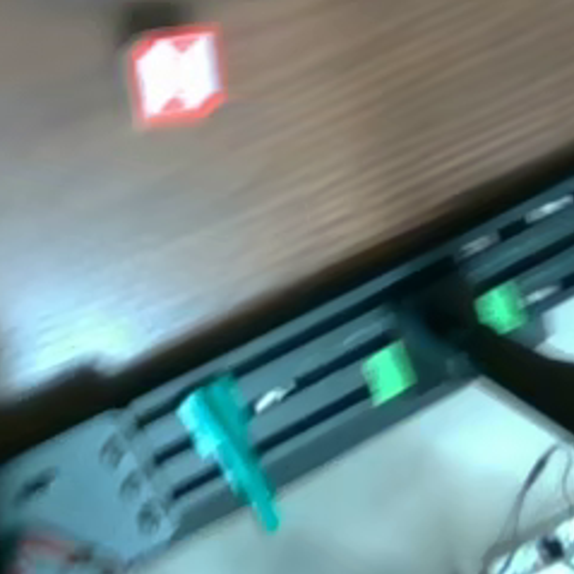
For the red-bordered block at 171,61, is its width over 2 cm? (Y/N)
Y
